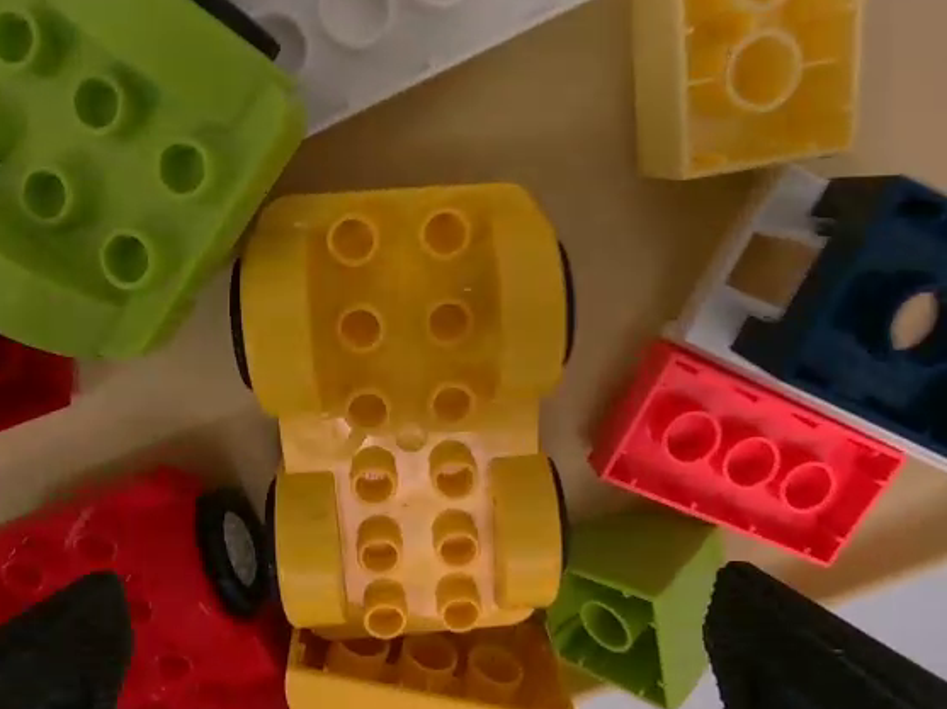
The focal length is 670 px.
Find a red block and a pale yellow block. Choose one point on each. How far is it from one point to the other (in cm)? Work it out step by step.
Red block: at (747, 449), depth ~ 15.1 cm
Pale yellow block: at (752, 60), depth ~ 11.8 cm
Offset across the image ~ 7.6 cm
Depth offset = 15.1 - 11.8 = 3.3 cm
Straight-line distance = sqrt(offset across the image**2 + depth offset**2) = sqrt(7.6**2 + 3.3**2) = 8.3 cm
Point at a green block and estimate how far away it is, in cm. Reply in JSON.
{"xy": [633, 602], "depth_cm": 14.8}
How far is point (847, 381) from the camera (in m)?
0.105
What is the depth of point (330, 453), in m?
0.134
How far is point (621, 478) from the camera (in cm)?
15.0
